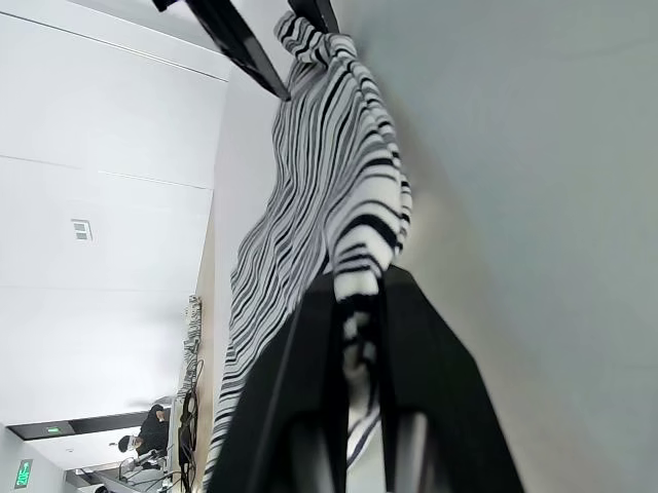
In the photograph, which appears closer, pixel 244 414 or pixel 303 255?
pixel 244 414

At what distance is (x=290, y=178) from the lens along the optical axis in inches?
8.08

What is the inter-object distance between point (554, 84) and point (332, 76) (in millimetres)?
108

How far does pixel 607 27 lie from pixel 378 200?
67 mm

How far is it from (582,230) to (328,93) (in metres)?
0.133

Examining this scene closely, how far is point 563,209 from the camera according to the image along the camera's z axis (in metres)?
0.079

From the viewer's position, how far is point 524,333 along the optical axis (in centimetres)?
8.4

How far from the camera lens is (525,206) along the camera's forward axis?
3.40 inches

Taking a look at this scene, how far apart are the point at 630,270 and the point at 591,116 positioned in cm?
3.8

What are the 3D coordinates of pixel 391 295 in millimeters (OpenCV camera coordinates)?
(12, 7, 70)

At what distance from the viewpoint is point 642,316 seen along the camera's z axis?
6.5 centimetres

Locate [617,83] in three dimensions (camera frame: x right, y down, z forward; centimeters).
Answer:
(6.4, -4.1, 7.0)

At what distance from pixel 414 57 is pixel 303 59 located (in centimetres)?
8.4

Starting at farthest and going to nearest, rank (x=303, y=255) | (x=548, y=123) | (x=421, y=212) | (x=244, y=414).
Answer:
(x=303, y=255)
(x=421, y=212)
(x=548, y=123)
(x=244, y=414)

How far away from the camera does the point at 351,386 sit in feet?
0.234

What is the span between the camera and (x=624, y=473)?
6.5cm

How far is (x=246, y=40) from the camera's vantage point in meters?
0.168

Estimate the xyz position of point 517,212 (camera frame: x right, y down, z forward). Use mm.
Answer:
(50, -15, 88)

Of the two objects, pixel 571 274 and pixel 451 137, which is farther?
pixel 451 137

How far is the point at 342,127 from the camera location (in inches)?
5.71

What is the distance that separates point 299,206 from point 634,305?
15.7 cm

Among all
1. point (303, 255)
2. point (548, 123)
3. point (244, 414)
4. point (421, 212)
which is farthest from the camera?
point (303, 255)
